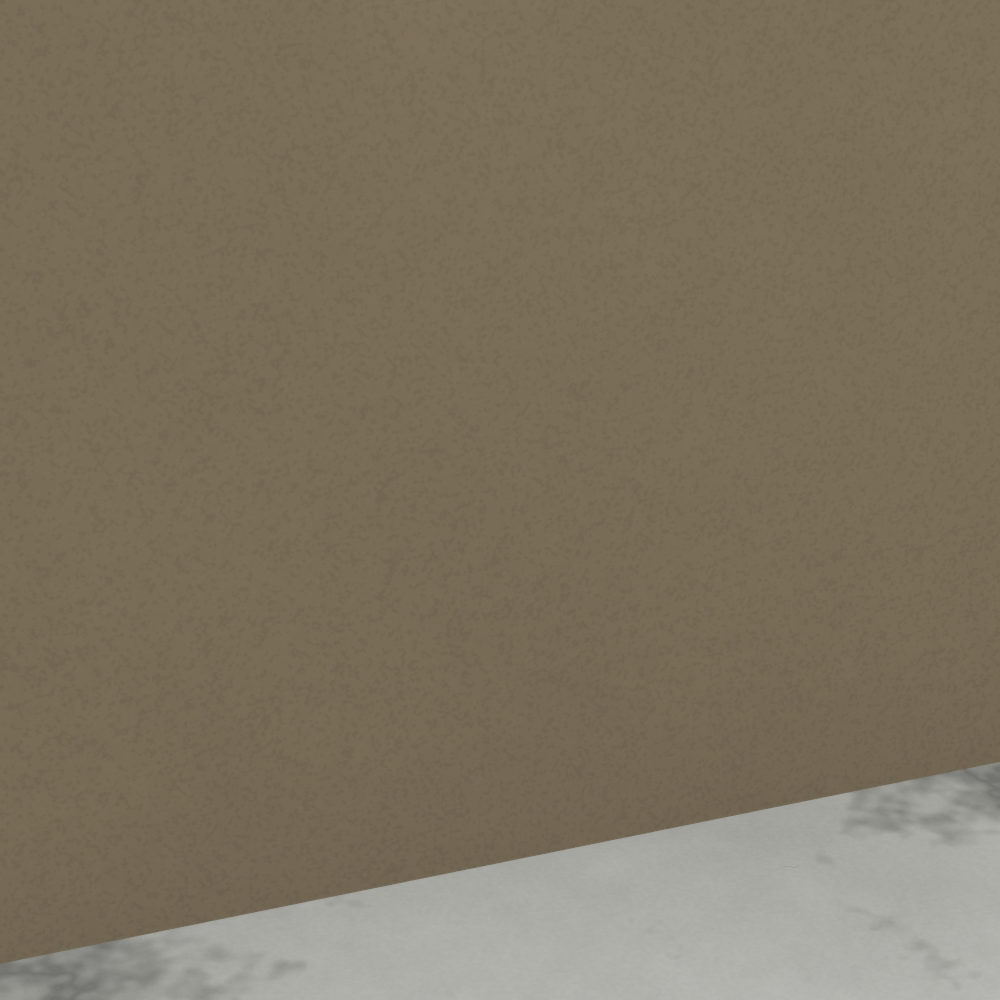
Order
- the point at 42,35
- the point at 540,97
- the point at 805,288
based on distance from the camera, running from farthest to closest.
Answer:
the point at 805,288 → the point at 540,97 → the point at 42,35

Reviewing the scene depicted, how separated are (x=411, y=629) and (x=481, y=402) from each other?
3.7 centimetres

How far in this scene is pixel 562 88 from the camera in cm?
31.9

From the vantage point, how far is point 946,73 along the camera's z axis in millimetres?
341

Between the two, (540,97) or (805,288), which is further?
(805,288)

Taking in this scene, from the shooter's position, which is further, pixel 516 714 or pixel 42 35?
pixel 516 714

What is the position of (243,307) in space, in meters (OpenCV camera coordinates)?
(-0.035, -0.026, 0.313)

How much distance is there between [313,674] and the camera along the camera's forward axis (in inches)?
13.30

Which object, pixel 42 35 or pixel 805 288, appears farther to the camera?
pixel 805 288

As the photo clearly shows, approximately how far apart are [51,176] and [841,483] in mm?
136

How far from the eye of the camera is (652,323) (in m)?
0.338

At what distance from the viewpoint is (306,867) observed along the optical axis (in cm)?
35.0

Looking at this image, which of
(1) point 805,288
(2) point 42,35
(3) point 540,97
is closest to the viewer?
(2) point 42,35

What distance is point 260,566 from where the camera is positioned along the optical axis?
1.076 ft

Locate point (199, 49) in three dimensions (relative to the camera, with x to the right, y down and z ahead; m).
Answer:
(-0.039, -0.059, 0.298)

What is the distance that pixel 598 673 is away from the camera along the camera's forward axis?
0.357 metres

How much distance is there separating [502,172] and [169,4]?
0.175ft

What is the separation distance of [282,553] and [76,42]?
0.080m

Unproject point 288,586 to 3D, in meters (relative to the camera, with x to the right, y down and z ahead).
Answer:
(-0.031, 0.013, 0.331)

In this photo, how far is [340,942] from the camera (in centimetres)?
34.2

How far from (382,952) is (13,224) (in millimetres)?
121

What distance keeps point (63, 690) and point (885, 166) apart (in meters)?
0.144

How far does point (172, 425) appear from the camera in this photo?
31.5cm
